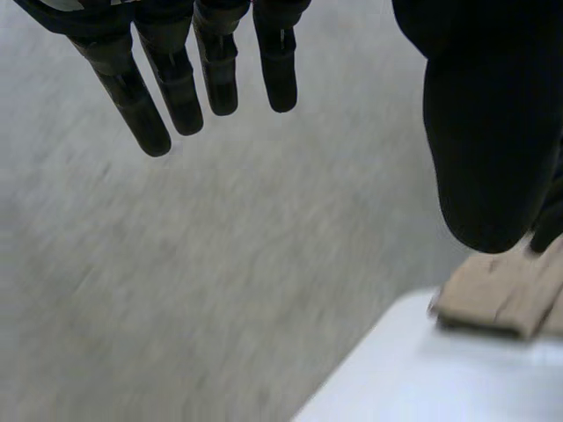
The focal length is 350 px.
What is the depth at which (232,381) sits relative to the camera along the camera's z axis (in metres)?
0.610

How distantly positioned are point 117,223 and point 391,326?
0.596 meters

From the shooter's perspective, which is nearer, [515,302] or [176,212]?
[515,302]

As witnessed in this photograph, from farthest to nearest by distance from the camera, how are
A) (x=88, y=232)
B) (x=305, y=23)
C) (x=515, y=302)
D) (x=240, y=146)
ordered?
(x=305, y=23), (x=240, y=146), (x=88, y=232), (x=515, y=302)

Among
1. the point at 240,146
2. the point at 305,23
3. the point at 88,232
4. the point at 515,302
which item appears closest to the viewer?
the point at 515,302

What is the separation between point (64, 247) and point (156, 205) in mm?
164

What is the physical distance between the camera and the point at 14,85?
583 mm

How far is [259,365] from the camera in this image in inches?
25.36

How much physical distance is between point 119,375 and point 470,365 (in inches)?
20.64

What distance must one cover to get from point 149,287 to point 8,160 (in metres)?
0.300

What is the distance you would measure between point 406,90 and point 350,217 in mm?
631

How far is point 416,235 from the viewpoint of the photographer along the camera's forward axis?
1.007 metres

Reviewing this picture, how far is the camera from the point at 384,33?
1.288 meters

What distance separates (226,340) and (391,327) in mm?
363

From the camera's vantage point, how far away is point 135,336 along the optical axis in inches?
21.88

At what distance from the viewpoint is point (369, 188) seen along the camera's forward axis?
966 mm

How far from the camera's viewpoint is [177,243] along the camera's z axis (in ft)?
2.099

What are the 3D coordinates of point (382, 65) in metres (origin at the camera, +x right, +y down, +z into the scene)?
(0.351, -0.523, 1.208)

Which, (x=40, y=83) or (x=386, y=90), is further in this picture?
(x=386, y=90)

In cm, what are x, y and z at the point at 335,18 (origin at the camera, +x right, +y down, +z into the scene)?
(17.9, -65.8, 115.6)

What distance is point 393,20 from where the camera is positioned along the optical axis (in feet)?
4.448

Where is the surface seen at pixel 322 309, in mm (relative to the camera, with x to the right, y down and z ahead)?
(88, 211, 757)

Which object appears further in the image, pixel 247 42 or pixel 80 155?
pixel 247 42
